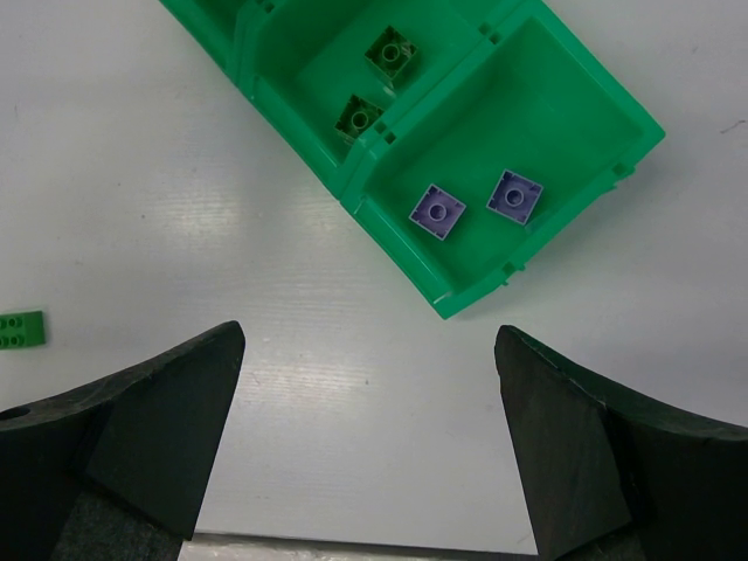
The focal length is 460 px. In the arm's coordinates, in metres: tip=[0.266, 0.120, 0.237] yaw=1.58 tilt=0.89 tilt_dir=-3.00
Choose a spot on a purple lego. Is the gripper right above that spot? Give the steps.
Purple lego: at (437, 213)
Going straight down, the gripper lands at: (426, 302)
Error right in the picture ~ 0.011 m
Error up in the picture ~ 0.068 m
Picture right, in the arm's axes = (cos(yaw), sin(yaw)) = (cos(1.58), sin(1.58)) = (-0.009, 1.000)
Picture up, in the arm's axes = (-sin(yaw), cos(yaw)) = (-1.000, -0.009)
Move = error right * picture right + error up * picture up = 0.011 * (-0.009, 1.000) + 0.068 * (-1.000, -0.009) = (-0.068, 0.010) m
Goal = tip + move = (0.266, 0.120) + (-0.068, 0.010) = (0.198, 0.130) m
Distance to move = sqrt((-0.068)**2 + 0.010**2) = 0.069 m
Lined up (within 0.02 m)? 0.069 >= 0.02, so no
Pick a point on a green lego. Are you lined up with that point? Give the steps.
Green lego: at (21, 330)
Going straight down, the gripper lands at: (426, 302)
Error right in the picture ~ -0.360 m
Error up in the picture ~ -0.027 m
Picture right, in the arm's axes = (cos(yaw), sin(yaw)) = (cos(1.58), sin(1.58)) = (-0.009, 1.000)
Picture up, in the arm's axes = (-sin(yaw), cos(yaw)) = (-1.000, -0.009)
Move = error right * picture right + error up * picture up = -0.360 * (-0.009, 1.000) + (-0.027) * (-1.000, -0.009) = (0.030, -0.360) m
Goal = tip + move = (0.266, 0.120) + (0.030, -0.360) = (0.296, -0.240) m
Distance to move = sqrt(0.030**2 + (-0.360)**2) = 0.361 m
Lined up (within 0.02 m)? 0.361 >= 0.02, so no
